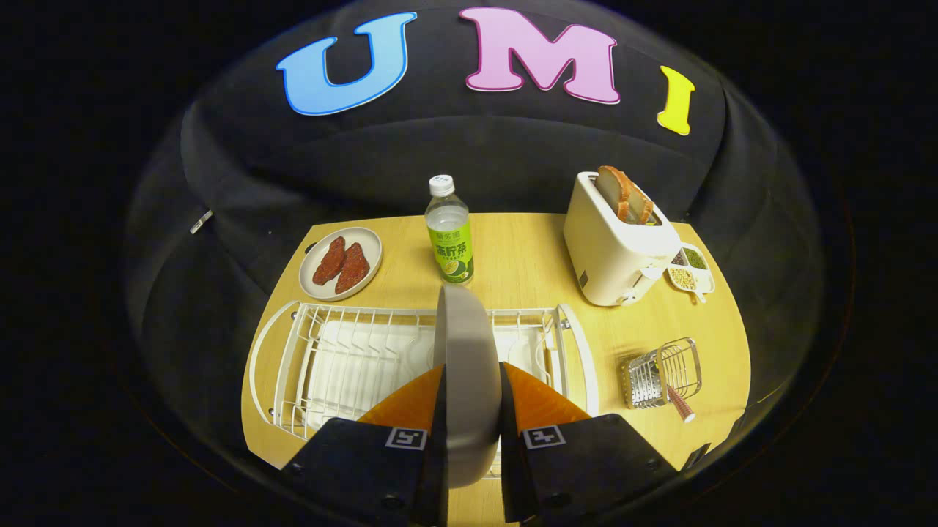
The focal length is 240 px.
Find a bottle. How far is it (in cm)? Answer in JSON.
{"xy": [448, 211], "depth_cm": 28.5}
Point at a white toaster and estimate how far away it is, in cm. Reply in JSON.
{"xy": [623, 253], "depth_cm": 25.9}
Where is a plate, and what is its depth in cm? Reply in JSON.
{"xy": [360, 235], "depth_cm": 48.0}
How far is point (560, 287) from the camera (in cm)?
40.2
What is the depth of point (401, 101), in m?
0.327
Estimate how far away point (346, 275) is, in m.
0.402
